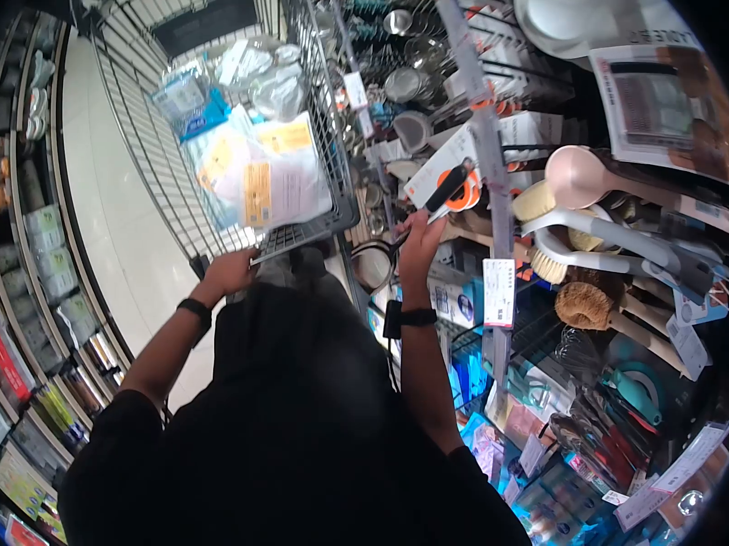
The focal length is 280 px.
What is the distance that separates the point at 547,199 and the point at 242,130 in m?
0.700

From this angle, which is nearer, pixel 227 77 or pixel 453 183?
pixel 453 183

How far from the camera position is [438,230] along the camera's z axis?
0.439 meters

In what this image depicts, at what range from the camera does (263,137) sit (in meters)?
0.658

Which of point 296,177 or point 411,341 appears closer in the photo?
point 411,341

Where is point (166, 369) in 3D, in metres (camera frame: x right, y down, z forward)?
(-0.283, 0.138, 0.311)

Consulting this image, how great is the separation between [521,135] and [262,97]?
58.5 centimetres

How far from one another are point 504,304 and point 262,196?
2.008ft

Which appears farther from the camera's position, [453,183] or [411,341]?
[411,341]

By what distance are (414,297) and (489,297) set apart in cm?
14.0

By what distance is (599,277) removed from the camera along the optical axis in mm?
273

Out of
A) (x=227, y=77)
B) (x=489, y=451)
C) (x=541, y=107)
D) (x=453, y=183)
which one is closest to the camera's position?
(x=453, y=183)

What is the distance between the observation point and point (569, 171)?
0.852 ft

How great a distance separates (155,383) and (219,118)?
2.188ft

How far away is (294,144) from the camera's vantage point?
688 mm

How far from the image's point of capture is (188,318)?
14.78 inches

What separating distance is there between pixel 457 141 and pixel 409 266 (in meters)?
0.205

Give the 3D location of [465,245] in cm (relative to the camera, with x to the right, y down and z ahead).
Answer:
(31.9, -8.7, 83.8)

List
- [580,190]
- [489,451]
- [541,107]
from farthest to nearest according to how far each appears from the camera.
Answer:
[489,451]
[541,107]
[580,190]

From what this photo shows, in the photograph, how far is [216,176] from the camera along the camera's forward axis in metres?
0.633

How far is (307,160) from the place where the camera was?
0.698 meters

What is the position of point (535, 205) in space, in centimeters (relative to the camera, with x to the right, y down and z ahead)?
(18.4, -7.3, 25.5)

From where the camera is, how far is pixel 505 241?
0.309 meters
